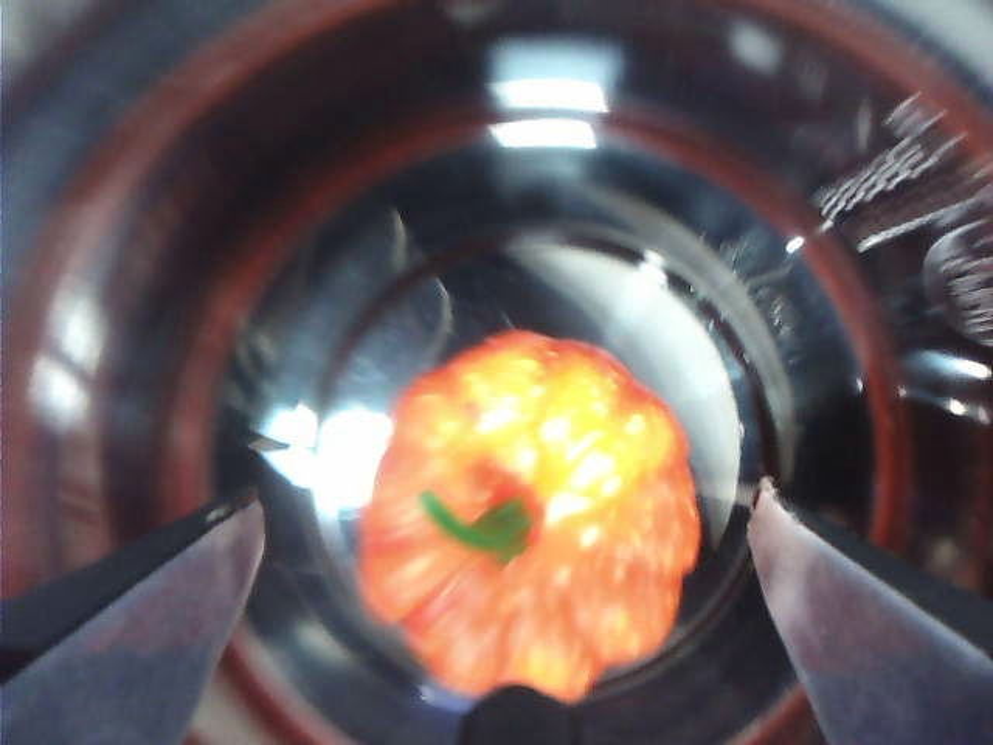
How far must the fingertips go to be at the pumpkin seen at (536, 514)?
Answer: 0.3 inches
